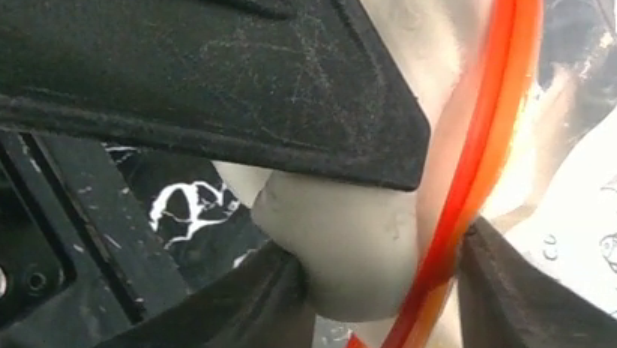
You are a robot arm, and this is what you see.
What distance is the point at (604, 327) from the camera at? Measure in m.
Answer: 0.080m
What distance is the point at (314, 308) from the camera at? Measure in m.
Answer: 0.127m
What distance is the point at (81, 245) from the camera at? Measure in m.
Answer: 0.333m
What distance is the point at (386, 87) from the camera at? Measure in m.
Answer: 0.106m
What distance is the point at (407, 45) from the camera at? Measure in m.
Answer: 0.119m
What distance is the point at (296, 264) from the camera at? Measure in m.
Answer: 0.115m
